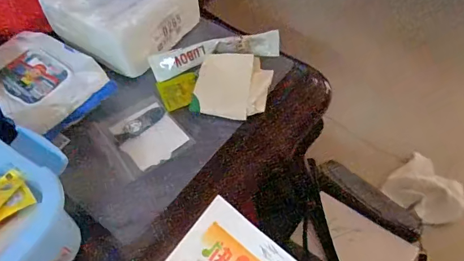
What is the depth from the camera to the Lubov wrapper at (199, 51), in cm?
48.4
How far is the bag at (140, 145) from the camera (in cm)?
43.6
